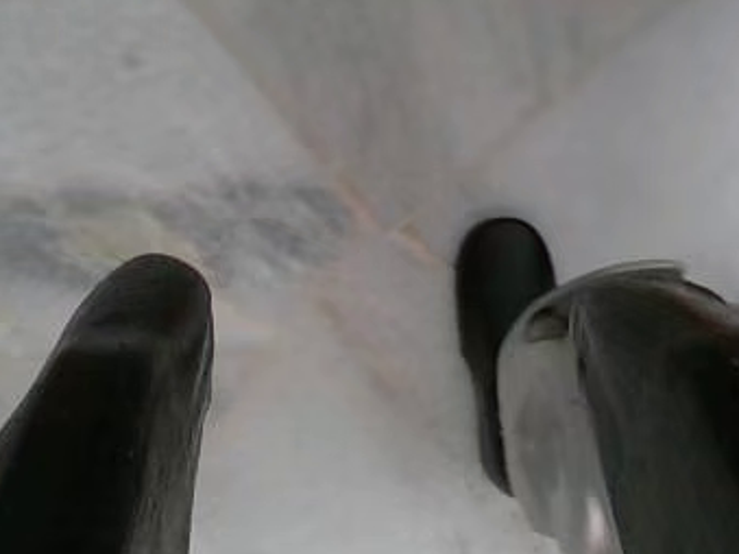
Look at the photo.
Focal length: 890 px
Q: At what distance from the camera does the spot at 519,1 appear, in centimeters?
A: 61.4
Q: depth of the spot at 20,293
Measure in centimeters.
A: 63.7
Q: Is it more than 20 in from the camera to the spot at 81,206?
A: yep
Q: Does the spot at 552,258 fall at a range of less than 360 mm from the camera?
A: nope
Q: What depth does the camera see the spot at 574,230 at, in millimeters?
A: 630
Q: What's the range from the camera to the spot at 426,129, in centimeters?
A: 62.2
